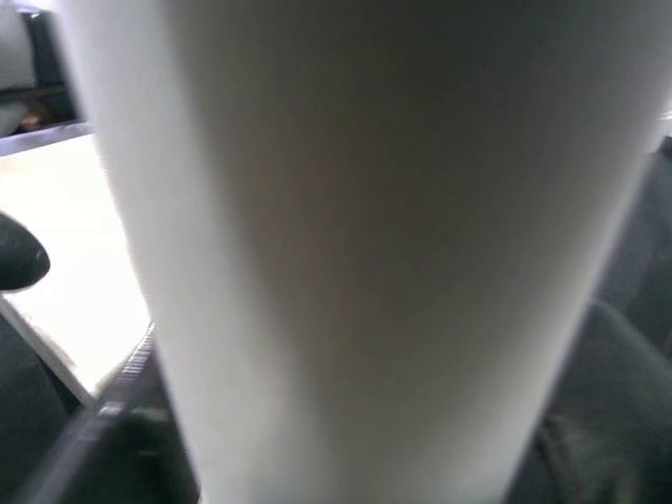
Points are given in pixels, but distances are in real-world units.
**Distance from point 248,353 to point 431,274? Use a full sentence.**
A string stretched from point 431,274 to point 248,353 would measure 0.027 meters.

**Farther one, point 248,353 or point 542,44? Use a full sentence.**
Between point 248,353 and point 542,44, the greater distance from the camera belongs to point 248,353.

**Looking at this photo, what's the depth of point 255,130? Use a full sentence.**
In camera coordinates, point 255,130 has a depth of 0.044 meters.

